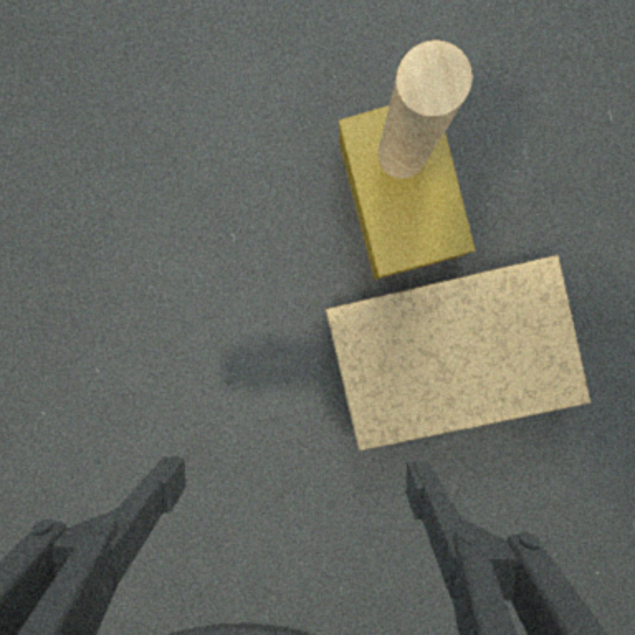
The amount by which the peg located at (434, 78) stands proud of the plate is 0.059m.
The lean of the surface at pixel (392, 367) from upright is 90°.
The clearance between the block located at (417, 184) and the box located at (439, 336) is 0.010m.
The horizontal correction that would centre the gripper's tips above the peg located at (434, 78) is 0.144m.
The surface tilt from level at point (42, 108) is 0°.
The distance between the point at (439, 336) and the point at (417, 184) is 0.075m.
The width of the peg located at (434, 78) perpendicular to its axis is 0.024m.
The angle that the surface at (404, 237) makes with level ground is 0°.
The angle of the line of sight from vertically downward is 4°.
